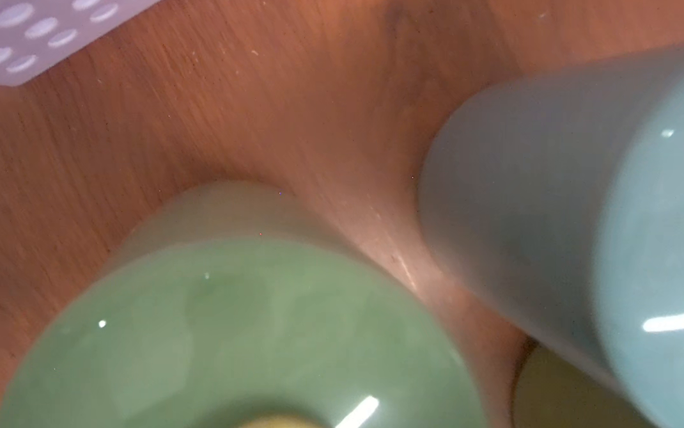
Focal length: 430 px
- Who is nearer to the camera, pixel column 454, row 158 or pixel column 41, row 31?
- pixel column 41, row 31
- Pixel column 385, row 113 or pixel column 511, row 224, farther from camera?
- pixel column 385, row 113
- Please report the distance between the lens and pixel column 330, row 217. A rough figure will do.
- 6 in
- Tell me if pixel column 378, row 55 is nearer to the camera than 20 in. Reply YES or NO.
- YES
